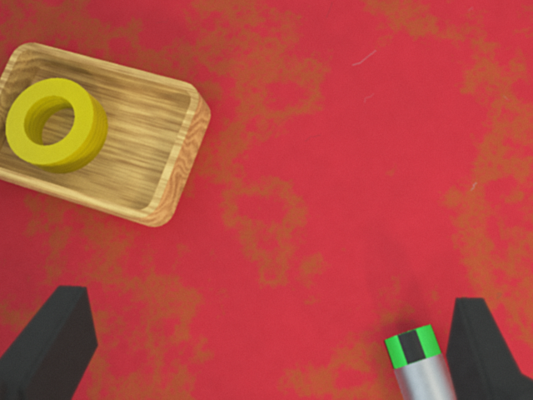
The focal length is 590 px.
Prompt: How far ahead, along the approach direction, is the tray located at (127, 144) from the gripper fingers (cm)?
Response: 22.2 cm

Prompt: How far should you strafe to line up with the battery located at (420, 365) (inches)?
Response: 2.3 in to the right

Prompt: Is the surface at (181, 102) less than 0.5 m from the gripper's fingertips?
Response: Yes

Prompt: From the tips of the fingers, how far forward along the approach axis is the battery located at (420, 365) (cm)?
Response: 10.5 cm

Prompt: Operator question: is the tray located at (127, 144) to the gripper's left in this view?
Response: Yes

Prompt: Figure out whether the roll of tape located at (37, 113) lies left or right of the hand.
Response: Left

